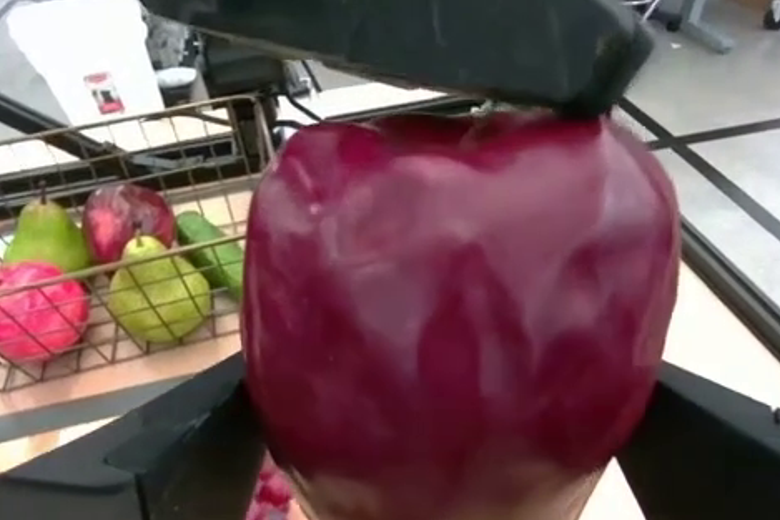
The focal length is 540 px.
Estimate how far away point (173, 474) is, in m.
0.064
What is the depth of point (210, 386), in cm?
8.1
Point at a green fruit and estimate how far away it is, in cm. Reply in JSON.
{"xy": [49, 241], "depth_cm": 45.7}
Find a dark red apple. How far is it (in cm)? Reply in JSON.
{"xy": [125, 208], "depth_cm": 46.8}
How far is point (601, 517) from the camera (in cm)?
32.4
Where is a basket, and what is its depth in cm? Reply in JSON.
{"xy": [182, 140], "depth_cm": 66.6}
